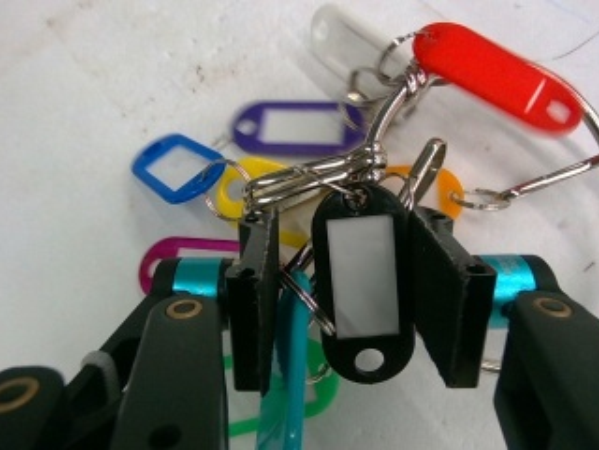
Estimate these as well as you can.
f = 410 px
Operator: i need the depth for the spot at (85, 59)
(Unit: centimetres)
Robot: 16.5 centimetres
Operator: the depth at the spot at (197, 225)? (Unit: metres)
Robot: 0.139 metres
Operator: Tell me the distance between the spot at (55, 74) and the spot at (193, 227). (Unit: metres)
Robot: 0.092 metres
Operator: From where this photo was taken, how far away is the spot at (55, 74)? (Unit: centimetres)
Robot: 16.4 centimetres
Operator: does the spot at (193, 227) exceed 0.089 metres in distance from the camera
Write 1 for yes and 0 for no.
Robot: 1
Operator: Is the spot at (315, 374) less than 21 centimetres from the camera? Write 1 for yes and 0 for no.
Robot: 1
